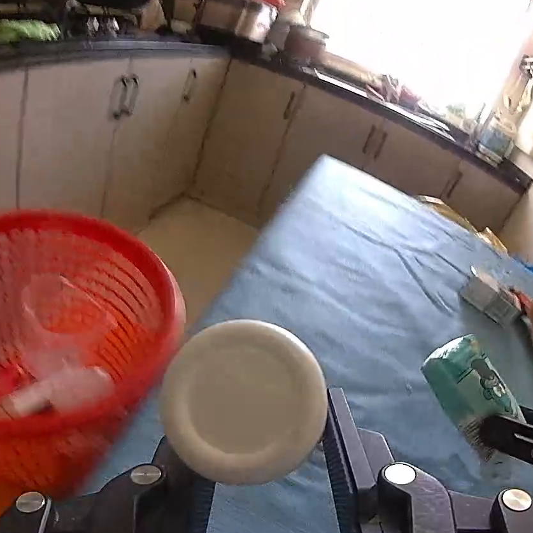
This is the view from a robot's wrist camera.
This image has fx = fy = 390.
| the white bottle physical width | 33 mm |
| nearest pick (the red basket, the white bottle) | the white bottle |
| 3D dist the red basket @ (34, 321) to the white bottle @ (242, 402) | 260 mm |
